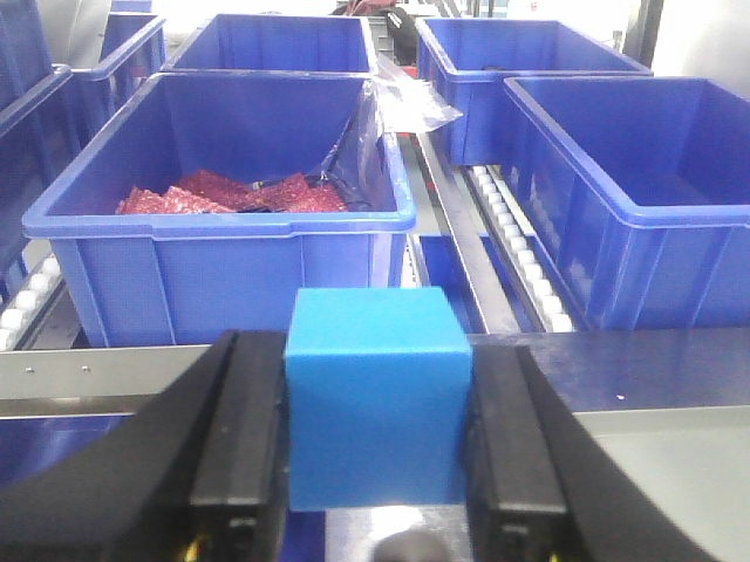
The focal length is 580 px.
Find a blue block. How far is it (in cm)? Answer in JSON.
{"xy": [377, 392], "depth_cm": 10.6}
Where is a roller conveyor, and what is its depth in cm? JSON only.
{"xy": [516, 234], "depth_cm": 84.8}
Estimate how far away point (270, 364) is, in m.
0.104
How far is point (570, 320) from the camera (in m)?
0.677
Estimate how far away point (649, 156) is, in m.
0.991
